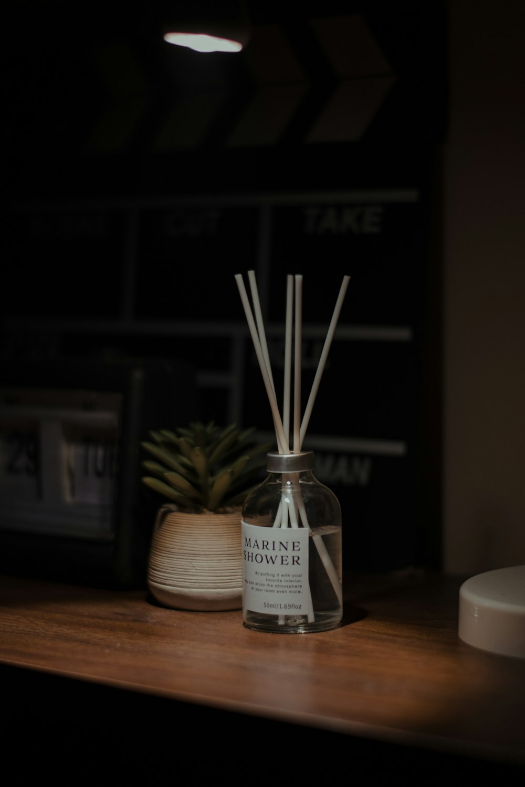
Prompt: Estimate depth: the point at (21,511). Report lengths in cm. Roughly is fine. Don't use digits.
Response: Seventy-nine centimetres

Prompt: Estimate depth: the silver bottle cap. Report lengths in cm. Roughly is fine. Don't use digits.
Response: Sixty-six centimetres

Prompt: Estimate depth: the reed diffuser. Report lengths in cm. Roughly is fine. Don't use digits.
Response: Sixty-six centimetres

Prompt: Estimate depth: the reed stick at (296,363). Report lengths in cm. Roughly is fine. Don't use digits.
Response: Sixty-seven centimetres

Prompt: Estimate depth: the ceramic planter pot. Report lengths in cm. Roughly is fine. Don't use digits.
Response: Sixty-nine centimetres

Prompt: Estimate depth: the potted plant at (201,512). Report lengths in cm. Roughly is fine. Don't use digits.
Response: Seventy-two centimetres

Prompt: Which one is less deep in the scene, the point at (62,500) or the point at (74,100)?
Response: The point at (62,500)

